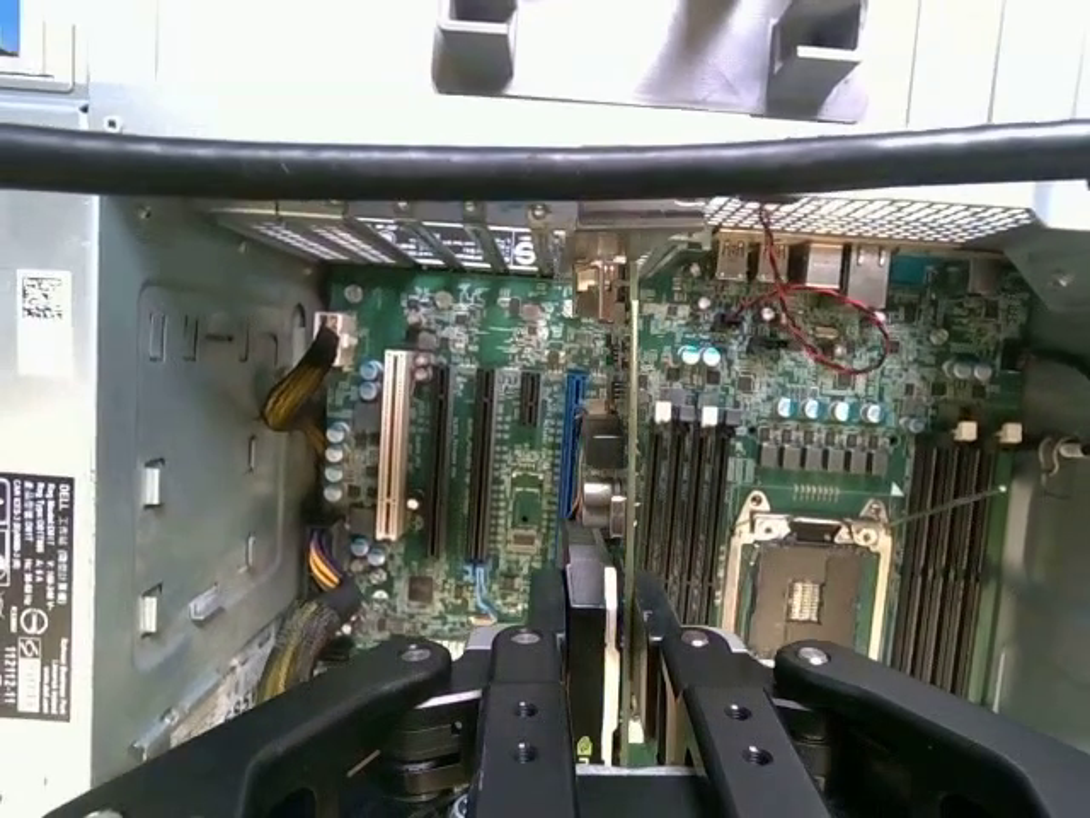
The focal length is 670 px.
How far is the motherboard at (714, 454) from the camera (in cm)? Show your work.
Physical size: about 31.5 cm
Edges: (328, 425), (1005, 477)
Apparent size = sqrt((1005 - 328)^2 + (477 - 425)^2) = 679 px
Depth = focal length * physical size / apparent size = 670 * 31.5 / 679 = 31.1 cm
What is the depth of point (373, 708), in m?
0.091
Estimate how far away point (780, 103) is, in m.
0.314
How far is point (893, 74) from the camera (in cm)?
31.9
